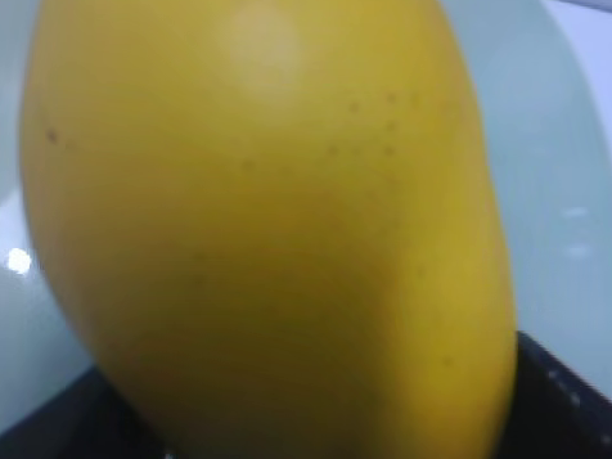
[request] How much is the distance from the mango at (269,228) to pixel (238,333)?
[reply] 0.5 inches.
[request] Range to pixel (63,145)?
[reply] 2.8 inches.
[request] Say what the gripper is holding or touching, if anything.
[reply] Apparently the yellow, mango-like object
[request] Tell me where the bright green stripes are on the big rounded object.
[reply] It has no green stripes; it's yellow with small dark specks.
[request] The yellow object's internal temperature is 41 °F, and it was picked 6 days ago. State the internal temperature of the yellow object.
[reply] The yellow object's internal temperature is 41 °F.
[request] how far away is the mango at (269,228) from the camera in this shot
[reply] 2.6 inches.
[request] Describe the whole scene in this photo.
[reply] A large yellow, mango-like object with small dark specks fills most of the view, seen very close up and slightly blurred. Behind it is a smooth, pale blue-grey surface with a few bright reflections. Dark shapes, probably the gripper's fingers, are at the bottom on both sides.
